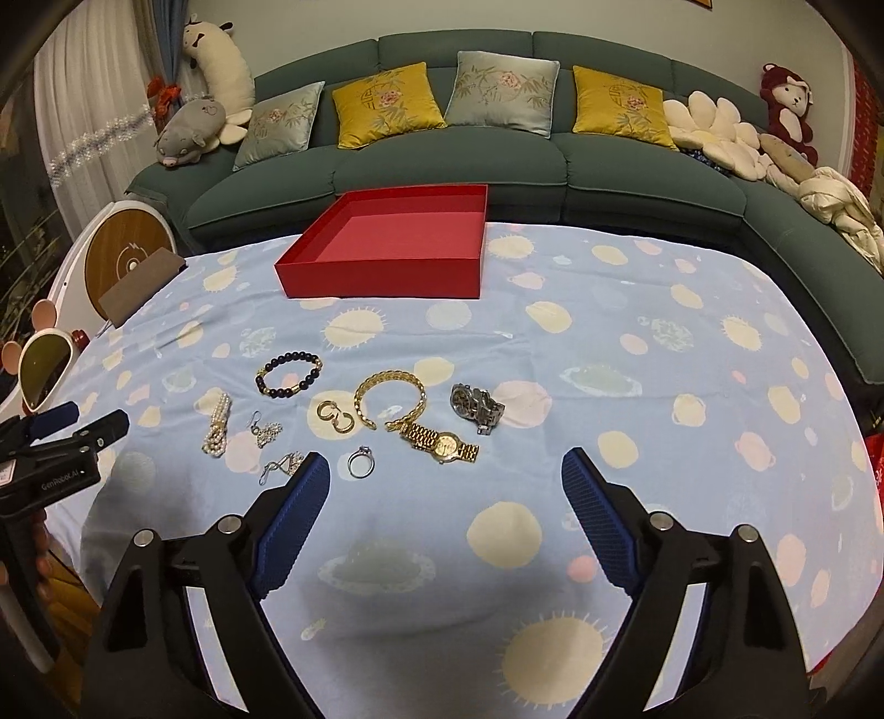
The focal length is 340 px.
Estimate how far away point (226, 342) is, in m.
0.351
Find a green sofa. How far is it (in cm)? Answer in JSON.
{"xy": [442, 161], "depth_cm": 87.8}
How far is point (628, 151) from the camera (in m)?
0.834
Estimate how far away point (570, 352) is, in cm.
29.5
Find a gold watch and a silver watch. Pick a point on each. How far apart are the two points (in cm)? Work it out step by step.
Gold watch: at (442, 440), depth ~ 24.2 cm
Silver watch: at (477, 407), depth ~ 25.2 cm
Offset across the image ~ 3.5 cm
Depth offset = 25.2 - 24.2 = 1.0 cm
Total distance = sqrt(offset across the image**2 + depth offset**2) = sqrt(3.5**2 + 1.0**2) = 3.6 cm
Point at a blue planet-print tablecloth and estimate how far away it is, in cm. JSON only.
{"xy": [607, 343], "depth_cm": 29.9}
